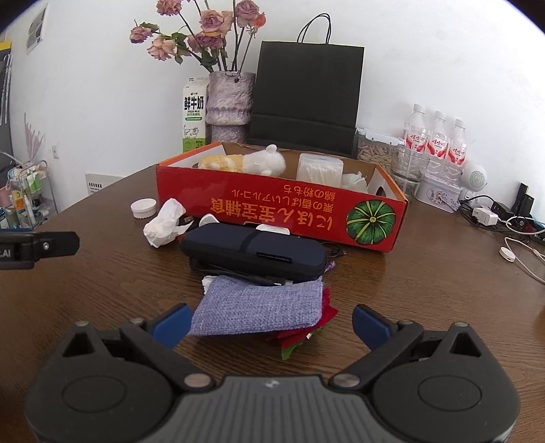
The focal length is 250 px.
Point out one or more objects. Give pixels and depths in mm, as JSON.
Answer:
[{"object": "purple woven pouch", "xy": [259, 307], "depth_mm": 171}, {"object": "white-and-yellow plush toy", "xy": [249, 162], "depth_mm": 378}, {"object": "dark zip case", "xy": [254, 252], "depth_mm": 220}]

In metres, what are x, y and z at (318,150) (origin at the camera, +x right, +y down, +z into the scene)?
(0.109, -0.225, 0.560)

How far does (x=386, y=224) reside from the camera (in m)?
0.278

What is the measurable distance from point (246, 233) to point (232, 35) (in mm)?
610

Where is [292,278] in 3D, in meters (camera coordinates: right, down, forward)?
(0.017, 0.027, 0.212)

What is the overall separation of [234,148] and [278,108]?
0.532ft

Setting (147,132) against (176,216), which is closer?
(176,216)

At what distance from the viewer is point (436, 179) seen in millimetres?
487

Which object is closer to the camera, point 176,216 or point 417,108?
point 176,216

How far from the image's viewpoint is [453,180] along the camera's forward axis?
20.63 inches

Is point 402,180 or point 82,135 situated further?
point 82,135

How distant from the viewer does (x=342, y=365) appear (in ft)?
0.575

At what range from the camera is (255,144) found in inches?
23.69

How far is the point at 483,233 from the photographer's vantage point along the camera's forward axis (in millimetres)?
416

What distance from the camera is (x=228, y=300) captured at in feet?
0.610

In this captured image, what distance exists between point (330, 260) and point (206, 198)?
172 mm

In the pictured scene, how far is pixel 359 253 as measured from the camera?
30.8cm

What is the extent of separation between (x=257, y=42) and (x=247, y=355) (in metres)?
0.755
